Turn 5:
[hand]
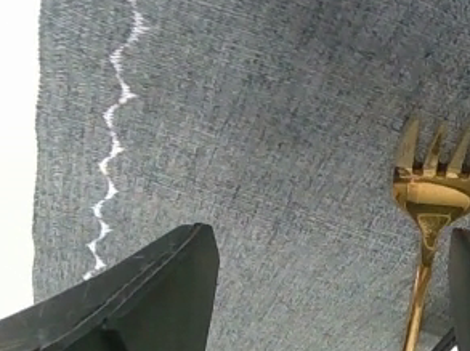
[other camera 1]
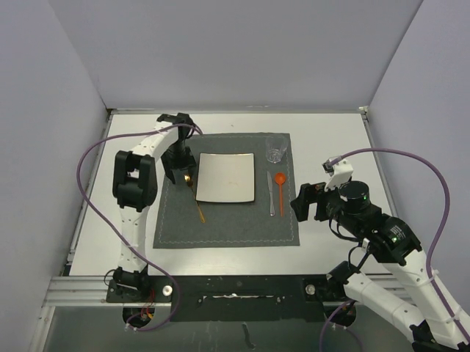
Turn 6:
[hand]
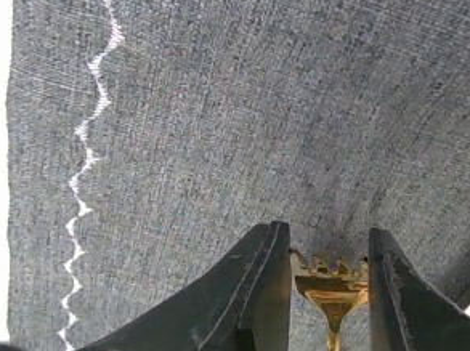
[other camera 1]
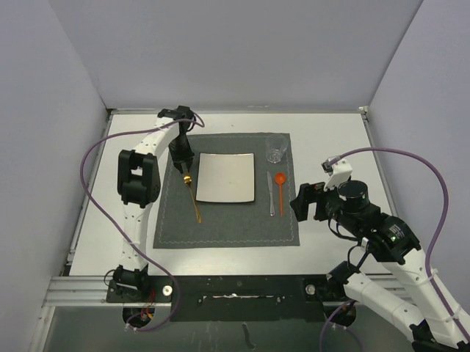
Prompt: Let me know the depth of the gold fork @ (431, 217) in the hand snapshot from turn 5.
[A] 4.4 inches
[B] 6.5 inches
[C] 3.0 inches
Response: B

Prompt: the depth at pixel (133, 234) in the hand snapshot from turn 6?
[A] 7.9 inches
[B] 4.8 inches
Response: A

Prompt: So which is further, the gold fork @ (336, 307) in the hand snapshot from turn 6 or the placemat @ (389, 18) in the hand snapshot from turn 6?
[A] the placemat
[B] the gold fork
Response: B

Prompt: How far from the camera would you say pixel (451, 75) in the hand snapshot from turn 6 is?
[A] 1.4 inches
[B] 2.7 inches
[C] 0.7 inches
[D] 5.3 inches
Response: D

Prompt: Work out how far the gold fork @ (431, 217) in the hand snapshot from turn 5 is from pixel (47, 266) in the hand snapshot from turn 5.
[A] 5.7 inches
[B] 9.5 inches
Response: A

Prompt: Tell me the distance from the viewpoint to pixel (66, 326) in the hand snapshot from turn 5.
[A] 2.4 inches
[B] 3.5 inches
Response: B

